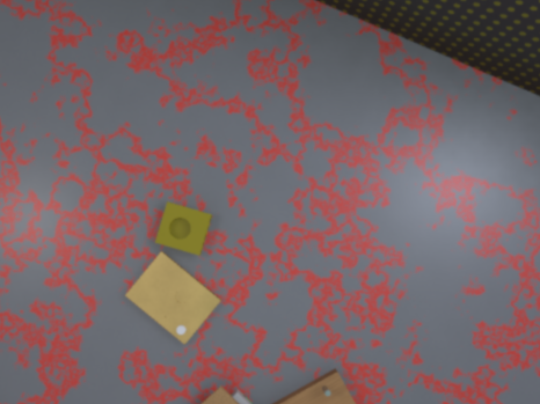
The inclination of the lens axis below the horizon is 84 deg.
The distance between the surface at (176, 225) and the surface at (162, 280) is 10 cm.
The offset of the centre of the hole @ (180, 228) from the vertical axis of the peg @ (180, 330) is 17 cm.
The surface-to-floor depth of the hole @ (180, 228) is 1 cm.
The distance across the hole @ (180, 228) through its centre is 4 cm.
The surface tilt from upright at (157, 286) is 90 deg.
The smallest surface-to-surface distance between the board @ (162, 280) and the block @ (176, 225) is 1 cm.
